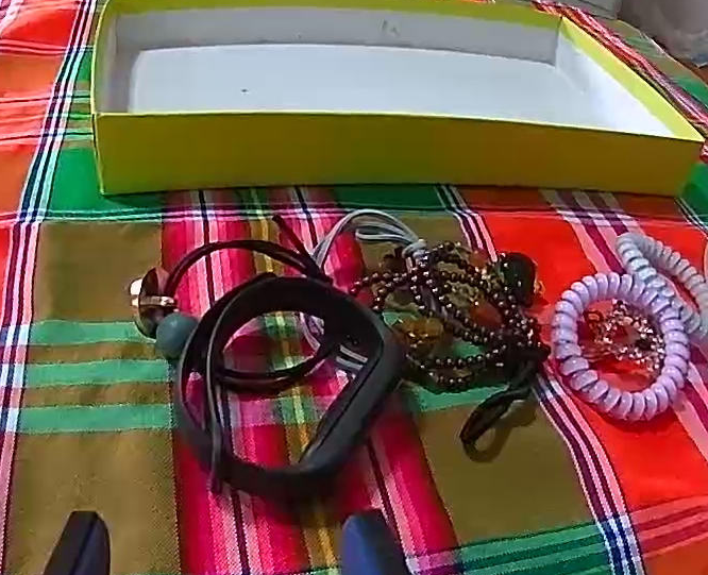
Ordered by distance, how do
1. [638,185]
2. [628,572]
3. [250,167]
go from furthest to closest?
[638,185] → [250,167] → [628,572]

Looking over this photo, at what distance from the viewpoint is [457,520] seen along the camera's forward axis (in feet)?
0.515

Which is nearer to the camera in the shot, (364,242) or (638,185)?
(364,242)

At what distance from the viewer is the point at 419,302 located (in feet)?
0.644

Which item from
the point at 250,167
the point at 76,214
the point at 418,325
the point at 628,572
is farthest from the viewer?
the point at 250,167

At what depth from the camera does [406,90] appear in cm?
32.7

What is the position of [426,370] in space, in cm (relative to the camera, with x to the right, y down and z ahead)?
(2.1, 2.3, 18.7)

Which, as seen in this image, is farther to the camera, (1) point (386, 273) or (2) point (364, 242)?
(2) point (364, 242)

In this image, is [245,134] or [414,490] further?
[245,134]

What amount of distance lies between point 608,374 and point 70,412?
165mm

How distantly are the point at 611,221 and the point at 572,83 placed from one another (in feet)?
0.483

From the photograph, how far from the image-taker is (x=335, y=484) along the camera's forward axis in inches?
6.32

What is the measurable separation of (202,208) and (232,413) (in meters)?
0.088

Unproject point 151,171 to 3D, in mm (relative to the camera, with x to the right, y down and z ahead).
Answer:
(-72, -43, 227)

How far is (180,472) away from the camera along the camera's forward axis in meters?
0.154

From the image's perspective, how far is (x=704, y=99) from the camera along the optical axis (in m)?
0.425

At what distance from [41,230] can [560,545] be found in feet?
0.614

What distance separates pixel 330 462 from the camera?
14.8cm

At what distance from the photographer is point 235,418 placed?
0.558 ft

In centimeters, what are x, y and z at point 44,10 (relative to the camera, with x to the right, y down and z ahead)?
(-18.1, -17.8, 34.6)

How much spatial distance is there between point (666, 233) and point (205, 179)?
0.668 ft

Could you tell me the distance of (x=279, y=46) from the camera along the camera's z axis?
347 mm

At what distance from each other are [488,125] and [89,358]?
17.0cm
